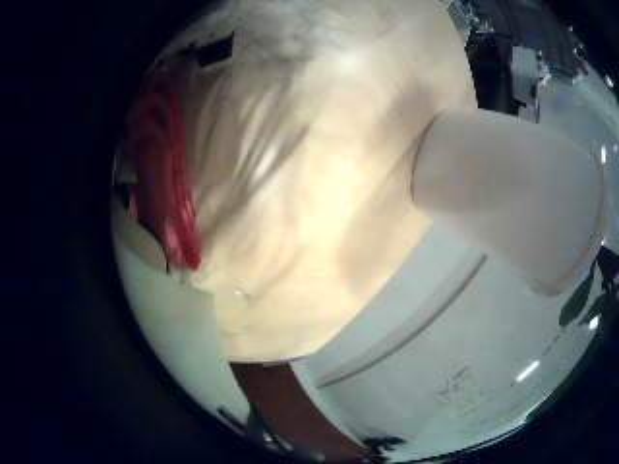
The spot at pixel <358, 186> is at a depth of 5 inches.
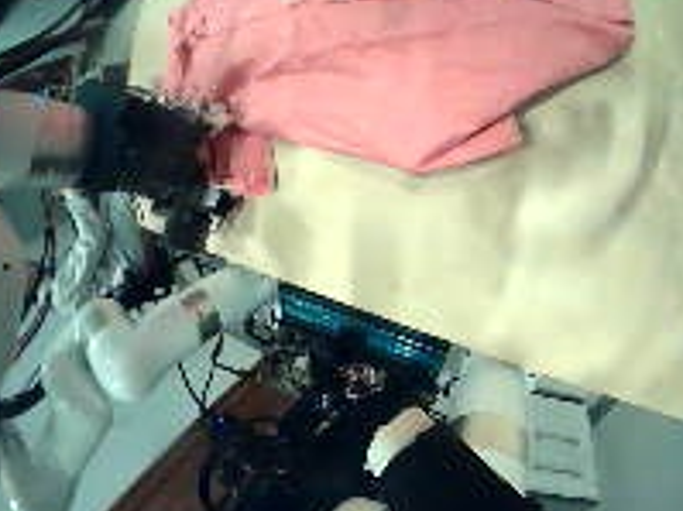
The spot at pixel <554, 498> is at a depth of 18 inches.
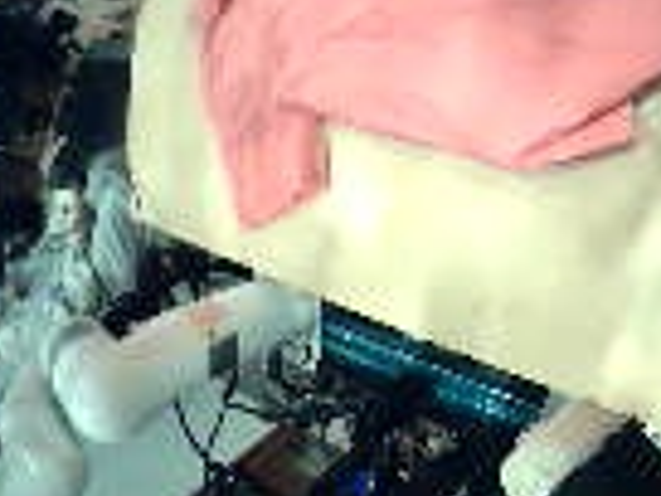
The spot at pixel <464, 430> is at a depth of 16 inches.
